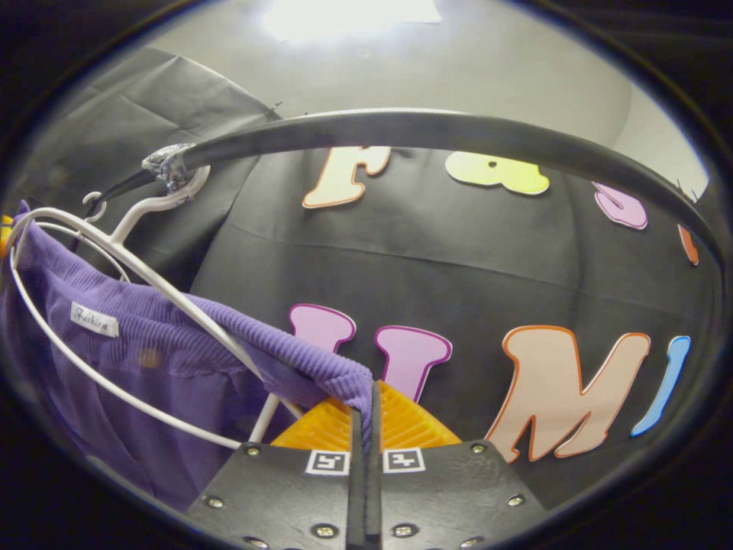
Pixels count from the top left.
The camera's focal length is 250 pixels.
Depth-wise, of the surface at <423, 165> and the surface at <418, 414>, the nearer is the surface at <418, 414>.
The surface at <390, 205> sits 0.49 m from the camera.
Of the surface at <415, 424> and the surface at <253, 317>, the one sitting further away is the surface at <253, 317>.
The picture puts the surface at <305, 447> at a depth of 0.07 m.
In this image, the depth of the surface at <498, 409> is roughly 0.28 m.
